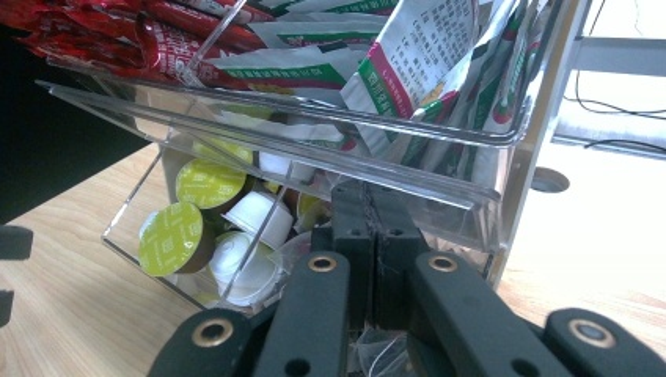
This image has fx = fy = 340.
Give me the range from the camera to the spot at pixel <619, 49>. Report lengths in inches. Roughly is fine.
It's 56 inches away.
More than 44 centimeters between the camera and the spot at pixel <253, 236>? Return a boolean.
false
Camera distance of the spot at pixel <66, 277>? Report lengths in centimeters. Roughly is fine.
About 34 centimeters.
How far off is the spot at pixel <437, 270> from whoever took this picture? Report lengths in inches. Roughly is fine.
Close to 3 inches.
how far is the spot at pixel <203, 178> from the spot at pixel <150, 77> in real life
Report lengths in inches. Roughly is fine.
Around 5 inches, point to point.
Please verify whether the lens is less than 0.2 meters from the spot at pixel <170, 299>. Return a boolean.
false
